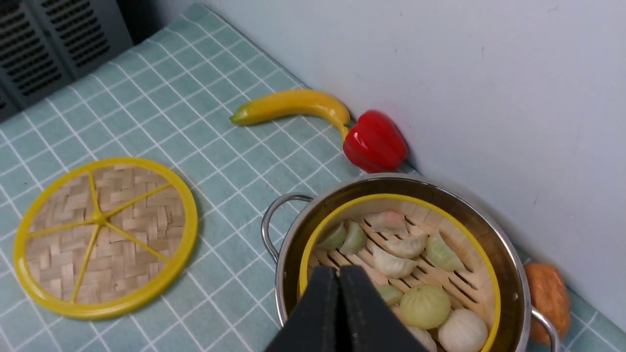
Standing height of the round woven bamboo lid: 0.036 metres.
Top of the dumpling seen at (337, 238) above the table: 0.054 metres.
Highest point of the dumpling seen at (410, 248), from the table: 0.058 metres.
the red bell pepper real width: 0.083 metres.
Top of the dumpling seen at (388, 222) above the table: 0.052 metres.
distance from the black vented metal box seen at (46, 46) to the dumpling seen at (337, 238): 0.698 metres.
